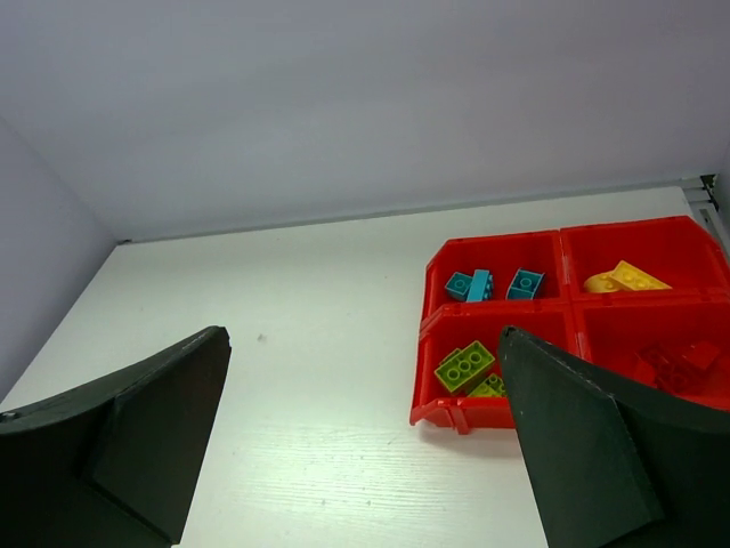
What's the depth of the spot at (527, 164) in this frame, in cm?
72.0 cm.
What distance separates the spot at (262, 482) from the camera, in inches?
20.9 in.
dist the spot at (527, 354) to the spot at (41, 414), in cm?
11.0 cm.
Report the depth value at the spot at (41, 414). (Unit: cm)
7.6 cm.
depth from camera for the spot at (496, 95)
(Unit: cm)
64.8 cm.
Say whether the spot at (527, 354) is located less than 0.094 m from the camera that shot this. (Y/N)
N.
